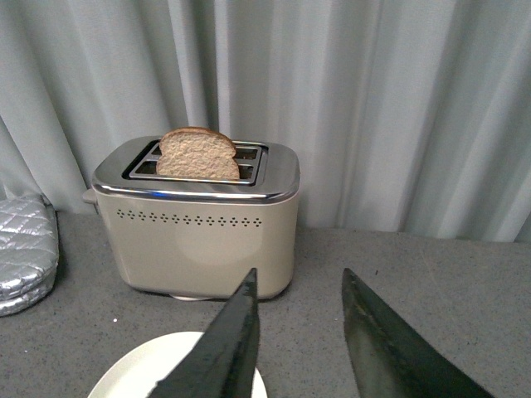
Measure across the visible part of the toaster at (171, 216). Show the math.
Physical span ≈ 23.8 cm
Edges: (99, 213), (295, 223)
Span in pixels = sqrt((295 - 99)^2 + (223 - 213)^2) = 196 px
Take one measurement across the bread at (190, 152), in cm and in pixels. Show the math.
Physical span ≈ 9.1 cm
Edges: (161, 151), (234, 154)
Span in pixels = sqrt((234 - 161)^2 + (154 - 151)^2) = 73 px
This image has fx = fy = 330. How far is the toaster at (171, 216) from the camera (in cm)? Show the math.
Depth = focal length * physical span / span in pixels = 330 * 23.8 / 196 = 40.1 cm
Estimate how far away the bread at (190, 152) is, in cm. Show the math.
Depth = focal length * physical span / span in pixels = 330 * 9.1 / 73 = 41.1 cm
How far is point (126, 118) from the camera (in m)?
0.522
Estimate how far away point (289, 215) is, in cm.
39.2
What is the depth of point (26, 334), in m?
0.416
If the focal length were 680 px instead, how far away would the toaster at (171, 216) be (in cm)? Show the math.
Depth = focal length * physical span / span in pixels = 680 * 23.8 / 196 = 82.6 cm
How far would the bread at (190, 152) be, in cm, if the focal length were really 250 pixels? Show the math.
Depth = focal length * physical span / span in pixels = 250 * 9.1 / 73 = 31.2 cm
